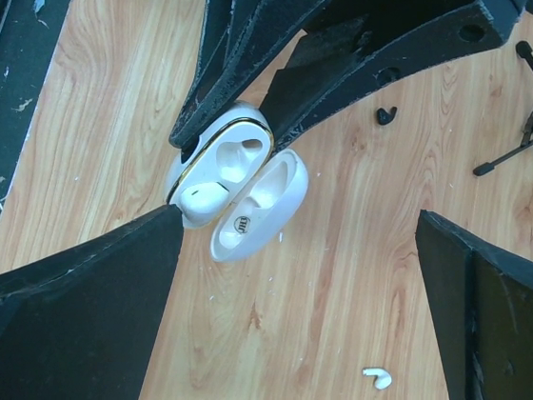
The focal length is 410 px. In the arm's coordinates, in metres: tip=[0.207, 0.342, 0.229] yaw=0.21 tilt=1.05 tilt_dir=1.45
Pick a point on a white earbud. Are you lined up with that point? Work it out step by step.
White earbud: pixel (204, 197)
Where the gripper would land, going straight down: (295, 218)
Offset right in the image: about -0.030 m
Offset up in the image: about 0.008 m
Image right, in the arm's axes = (cos(yaw), sin(yaw)) = (cos(0.21), sin(0.21)) = (0.978, 0.208)
Image up, in the arm's axes = (-sin(yaw), cos(yaw)) = (-0.208, 0.978)
Move = offset right * image right + offset up * image up = -0.030 * (0.978, 0.208) + 0.008 * (-0.208, 0.978) = (-0.031, 0.002) m
New position = tip + move = (0.207, 0.342) + (-0.031, 0.002) = (0.176, 0.344) m
Distance to move = sqrt((-0.031)^2 + 0.002^2) = 0.031 m
Lined up (within 0.02 m)? 0.031 >= 0.02, so no
